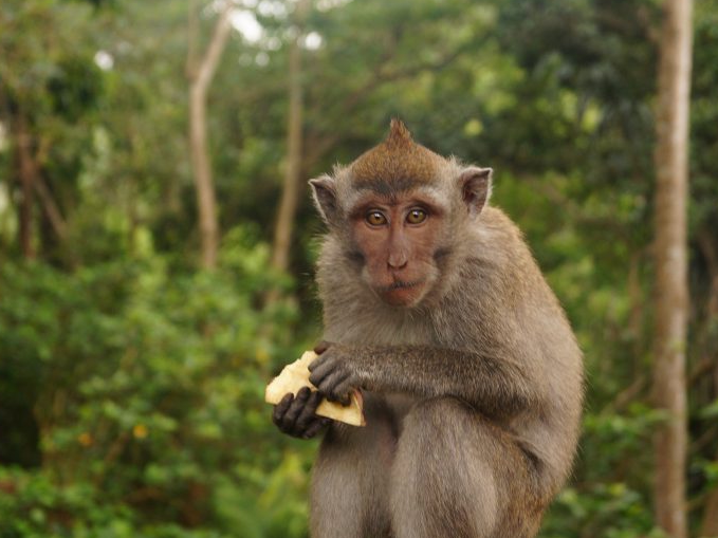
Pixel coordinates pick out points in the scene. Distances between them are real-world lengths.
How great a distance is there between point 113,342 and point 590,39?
634cm

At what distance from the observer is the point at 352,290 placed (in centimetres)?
347

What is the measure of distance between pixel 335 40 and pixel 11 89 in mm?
9346

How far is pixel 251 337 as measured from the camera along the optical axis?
1167 centimetres

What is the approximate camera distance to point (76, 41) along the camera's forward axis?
40.5ft

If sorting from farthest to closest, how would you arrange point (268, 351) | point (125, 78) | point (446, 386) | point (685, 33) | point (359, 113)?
point (359, 113) > point (125, 78) > point (268, 351) > point (685, 33) > point (446, 386)

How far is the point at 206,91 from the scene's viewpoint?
72.1 feet

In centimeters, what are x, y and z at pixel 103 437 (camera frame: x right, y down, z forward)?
(-255, 168, 1117)

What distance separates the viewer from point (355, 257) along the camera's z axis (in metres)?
3.27

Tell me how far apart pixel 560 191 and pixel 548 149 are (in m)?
1.52

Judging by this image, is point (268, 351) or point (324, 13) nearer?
point (268, 351)

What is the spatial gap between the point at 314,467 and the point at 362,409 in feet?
0.91

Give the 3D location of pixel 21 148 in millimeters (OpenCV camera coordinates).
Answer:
(-5094, -1819, 17104)

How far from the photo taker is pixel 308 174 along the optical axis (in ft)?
71.1

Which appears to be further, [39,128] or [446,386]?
[39,128]

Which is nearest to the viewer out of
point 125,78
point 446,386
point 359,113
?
point 446,386

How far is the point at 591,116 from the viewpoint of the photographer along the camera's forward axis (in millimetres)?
19238

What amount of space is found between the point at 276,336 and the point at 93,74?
4.17 m

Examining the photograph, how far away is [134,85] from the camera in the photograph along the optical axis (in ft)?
57.9

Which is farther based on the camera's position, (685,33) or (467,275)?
(685,33)

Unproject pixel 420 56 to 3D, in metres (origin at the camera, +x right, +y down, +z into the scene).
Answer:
(1.13, -3.90, 20.46)

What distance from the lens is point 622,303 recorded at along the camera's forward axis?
66.8 feet

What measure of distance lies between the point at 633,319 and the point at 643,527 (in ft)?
23.9
